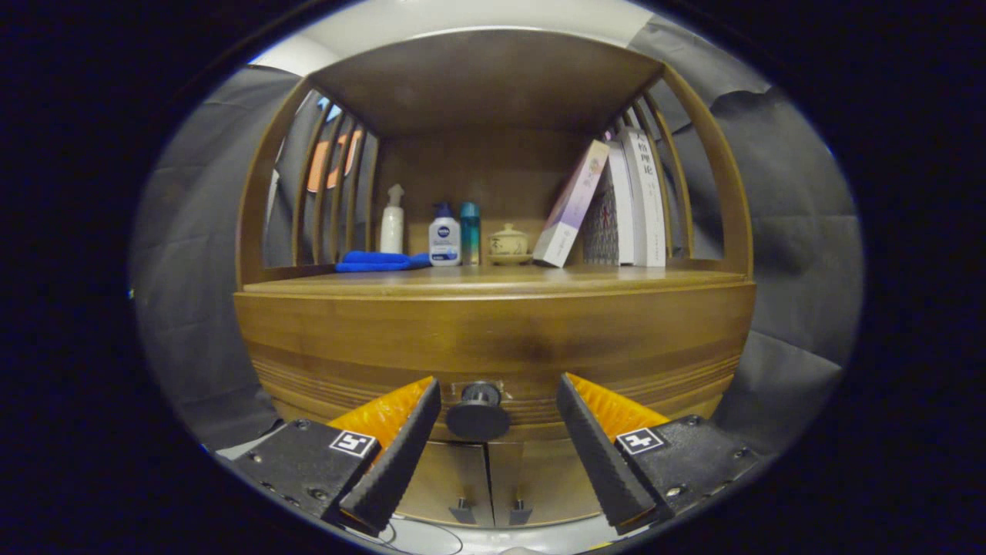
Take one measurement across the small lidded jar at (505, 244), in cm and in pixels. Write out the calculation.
Real span ≈ 6.9 cm
Edge pixels: (490, 244), (528, 244)
Apparent span = 528 − 490 = 38 px
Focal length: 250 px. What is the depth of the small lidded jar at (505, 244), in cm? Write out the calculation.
Depth = focal length × real span ÷ apparent span = 250 × 6.9 ÷ 38 = 45.4 cm
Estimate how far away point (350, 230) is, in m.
0.414
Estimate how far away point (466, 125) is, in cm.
47.3
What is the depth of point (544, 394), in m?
0.155
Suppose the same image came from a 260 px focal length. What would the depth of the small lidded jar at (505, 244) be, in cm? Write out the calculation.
Depth = focal length × real span ÷ apparent span = 260 × 6.9 ÷ 38 = 47.2 cm
